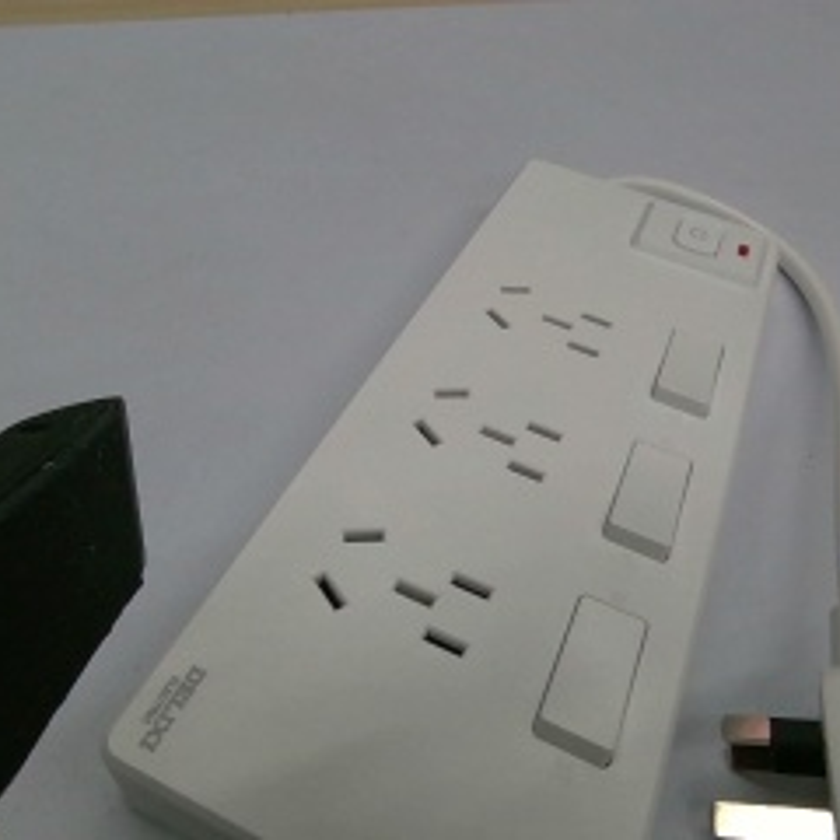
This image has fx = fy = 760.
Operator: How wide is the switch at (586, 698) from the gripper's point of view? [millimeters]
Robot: 14 millimeters.
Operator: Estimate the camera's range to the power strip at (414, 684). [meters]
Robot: 0.134 meters.
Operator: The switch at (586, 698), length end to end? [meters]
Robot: 0.028 meters.
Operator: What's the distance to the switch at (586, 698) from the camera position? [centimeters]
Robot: 13.5 centimeters.
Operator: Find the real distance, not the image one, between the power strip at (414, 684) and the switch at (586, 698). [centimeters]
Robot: 3.1 centimeters.
